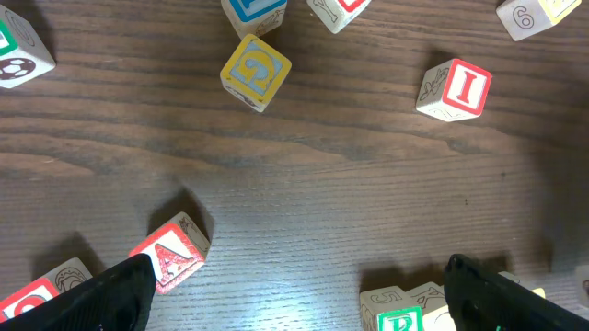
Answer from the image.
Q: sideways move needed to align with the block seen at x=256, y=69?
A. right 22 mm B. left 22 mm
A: B. left 22 mm
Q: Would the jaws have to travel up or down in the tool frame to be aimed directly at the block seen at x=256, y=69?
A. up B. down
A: A. up
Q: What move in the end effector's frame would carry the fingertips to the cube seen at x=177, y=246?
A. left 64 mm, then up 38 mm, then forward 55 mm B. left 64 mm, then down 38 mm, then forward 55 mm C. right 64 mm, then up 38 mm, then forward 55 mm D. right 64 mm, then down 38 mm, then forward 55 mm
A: B. left 64 mm, then down 38 mm, then forward 55 mm
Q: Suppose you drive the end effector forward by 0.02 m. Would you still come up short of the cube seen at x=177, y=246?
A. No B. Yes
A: B. Yes
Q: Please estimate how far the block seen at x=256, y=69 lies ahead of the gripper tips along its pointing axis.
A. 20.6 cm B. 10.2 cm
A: B. 10.2 cm
